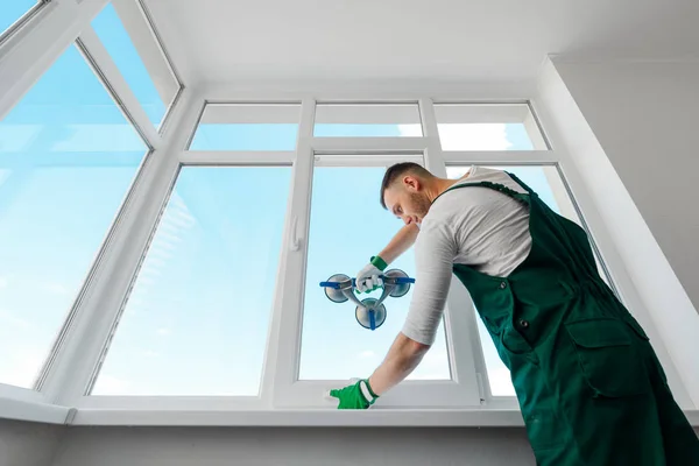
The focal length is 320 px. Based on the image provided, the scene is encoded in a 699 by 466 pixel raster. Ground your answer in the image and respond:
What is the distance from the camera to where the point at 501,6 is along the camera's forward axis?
1.83m

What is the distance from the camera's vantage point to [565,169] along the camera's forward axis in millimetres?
1781

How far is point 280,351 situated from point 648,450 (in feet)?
3.45

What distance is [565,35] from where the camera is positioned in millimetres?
1973

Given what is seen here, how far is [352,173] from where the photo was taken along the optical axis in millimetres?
1830

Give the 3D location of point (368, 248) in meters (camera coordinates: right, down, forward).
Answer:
(0.09, 0.08, 1.54)

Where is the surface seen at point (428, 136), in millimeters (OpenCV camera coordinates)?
(458, -560, 1881)

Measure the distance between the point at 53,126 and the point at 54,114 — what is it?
5 centimetres

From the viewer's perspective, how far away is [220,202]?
1.72 m

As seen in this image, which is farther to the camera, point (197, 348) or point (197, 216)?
point (197, 216)

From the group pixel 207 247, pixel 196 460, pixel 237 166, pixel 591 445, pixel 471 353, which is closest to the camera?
pixel 591 445

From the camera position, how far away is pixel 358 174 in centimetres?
183

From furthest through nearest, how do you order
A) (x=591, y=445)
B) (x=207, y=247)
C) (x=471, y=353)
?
(x=207, y=247), (x=471, y=353), (x=591, y=445)

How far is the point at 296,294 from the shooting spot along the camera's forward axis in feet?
4.45

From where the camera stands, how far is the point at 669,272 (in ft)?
4.24

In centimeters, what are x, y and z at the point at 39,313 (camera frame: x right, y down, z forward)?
(-106, 28, 110)

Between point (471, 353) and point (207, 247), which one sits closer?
point (471, 353)

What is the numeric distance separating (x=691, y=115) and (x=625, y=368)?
188 centimetres

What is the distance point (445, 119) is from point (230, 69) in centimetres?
146

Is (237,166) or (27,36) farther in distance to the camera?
(237,166)

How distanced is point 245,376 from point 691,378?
5.47 ft

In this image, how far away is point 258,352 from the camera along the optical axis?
4.25 ft

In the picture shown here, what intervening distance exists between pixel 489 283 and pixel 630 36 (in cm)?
221
